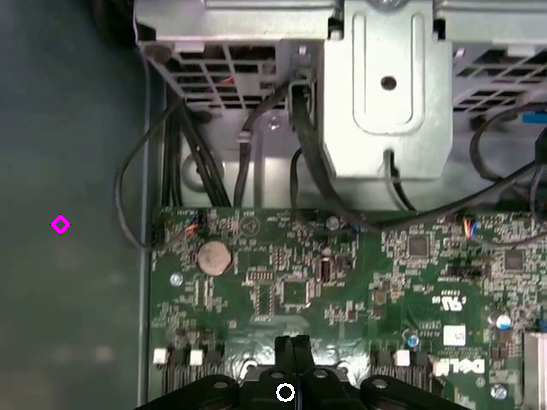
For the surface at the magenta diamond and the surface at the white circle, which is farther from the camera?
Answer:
the surface at the magenta diamond
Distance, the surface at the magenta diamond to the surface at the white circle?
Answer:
102 millimeters
